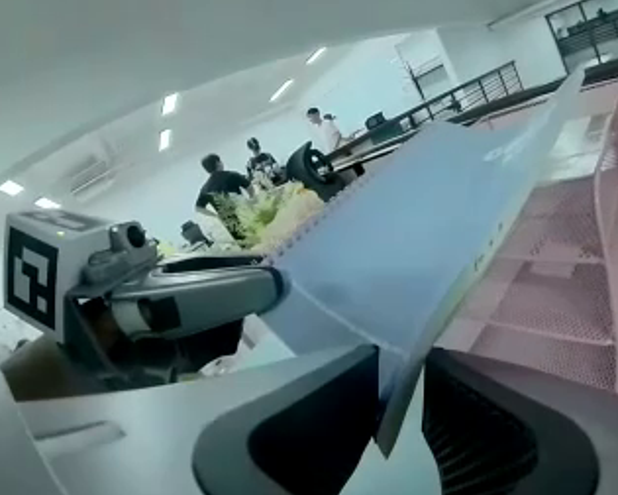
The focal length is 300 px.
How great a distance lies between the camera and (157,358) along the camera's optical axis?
8.59 inches

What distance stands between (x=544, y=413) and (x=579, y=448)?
14mm

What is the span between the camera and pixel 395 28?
10.233ft

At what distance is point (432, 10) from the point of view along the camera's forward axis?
320.6 cm

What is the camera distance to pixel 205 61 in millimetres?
2371

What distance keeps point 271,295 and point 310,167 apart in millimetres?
908

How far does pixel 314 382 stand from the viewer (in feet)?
0.282

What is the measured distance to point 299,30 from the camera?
2591mm

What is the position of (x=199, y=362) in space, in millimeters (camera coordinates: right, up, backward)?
(-88, -90, -237)

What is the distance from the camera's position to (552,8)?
132.29 inches

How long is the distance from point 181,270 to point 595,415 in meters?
0.251

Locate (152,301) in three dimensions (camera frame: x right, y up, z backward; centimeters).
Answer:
(-9.4, -3.3, -18.0)

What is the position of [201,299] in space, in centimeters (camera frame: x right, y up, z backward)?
(-6.4, -3.1, -18.1)

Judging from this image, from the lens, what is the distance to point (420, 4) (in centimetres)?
305.2

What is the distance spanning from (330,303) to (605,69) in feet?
2.448

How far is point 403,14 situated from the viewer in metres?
3.027
